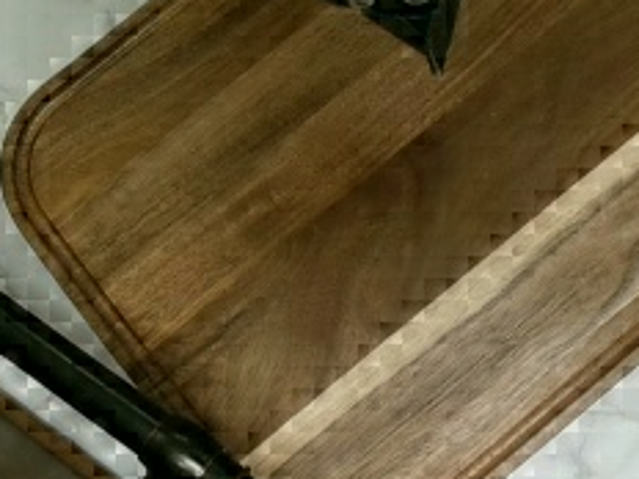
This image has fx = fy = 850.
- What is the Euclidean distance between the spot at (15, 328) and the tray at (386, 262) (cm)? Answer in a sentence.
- The spot at (15, 328) and the tray at (386, 262) are 17.6 centimeters apart.
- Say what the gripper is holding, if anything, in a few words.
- Nothing visible
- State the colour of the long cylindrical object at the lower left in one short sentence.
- The long cylindrical object is black.
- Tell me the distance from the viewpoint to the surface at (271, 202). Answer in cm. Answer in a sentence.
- The distance between the lens and the surface at (271, 202) is 45.0 centimeters.
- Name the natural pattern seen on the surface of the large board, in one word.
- Grain
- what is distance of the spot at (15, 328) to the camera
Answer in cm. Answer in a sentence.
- The spot at (15, 328) sits 38.8 centimeters from the camera.
